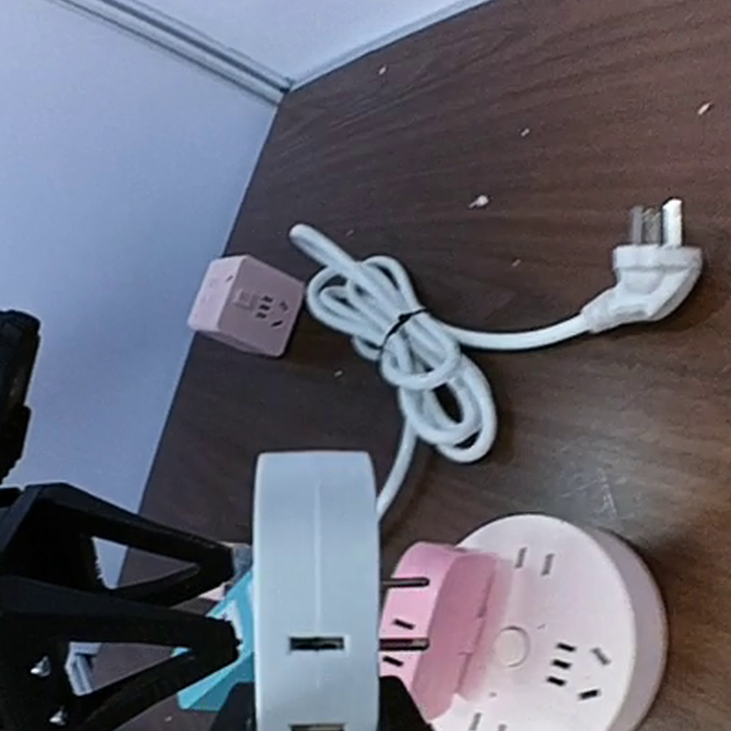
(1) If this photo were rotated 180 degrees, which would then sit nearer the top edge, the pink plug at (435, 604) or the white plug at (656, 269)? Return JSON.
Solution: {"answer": "the pink plug"}
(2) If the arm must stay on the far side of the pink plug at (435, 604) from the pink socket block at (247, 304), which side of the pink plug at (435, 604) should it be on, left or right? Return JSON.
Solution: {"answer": "right"}
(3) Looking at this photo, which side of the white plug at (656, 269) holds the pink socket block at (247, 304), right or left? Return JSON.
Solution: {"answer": "left"}
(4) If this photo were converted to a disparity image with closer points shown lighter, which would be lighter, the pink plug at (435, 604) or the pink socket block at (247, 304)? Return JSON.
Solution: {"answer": "the pink plug"}
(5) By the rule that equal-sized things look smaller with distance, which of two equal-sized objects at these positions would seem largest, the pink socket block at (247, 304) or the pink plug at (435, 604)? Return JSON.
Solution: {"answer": "the pink plug"}
